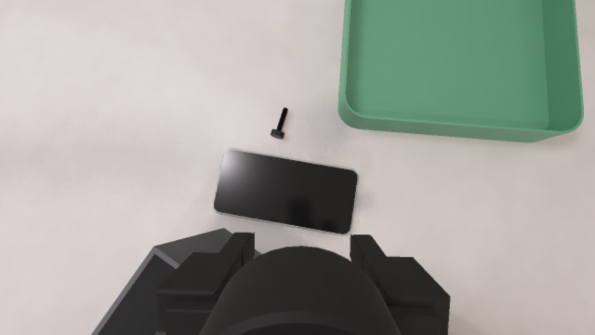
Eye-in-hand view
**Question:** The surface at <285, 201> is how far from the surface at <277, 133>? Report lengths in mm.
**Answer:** 69 mm

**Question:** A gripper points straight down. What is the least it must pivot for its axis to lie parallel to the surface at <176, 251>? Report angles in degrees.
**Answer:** 0 degrees

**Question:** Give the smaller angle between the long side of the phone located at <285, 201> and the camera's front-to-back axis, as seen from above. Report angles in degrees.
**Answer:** 77 degrees

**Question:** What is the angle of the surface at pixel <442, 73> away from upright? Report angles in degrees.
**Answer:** 90 degrees

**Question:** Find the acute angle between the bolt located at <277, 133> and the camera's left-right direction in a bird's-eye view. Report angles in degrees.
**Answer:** 73 degrees

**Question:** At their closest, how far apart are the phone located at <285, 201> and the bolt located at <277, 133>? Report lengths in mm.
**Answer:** 19 mm

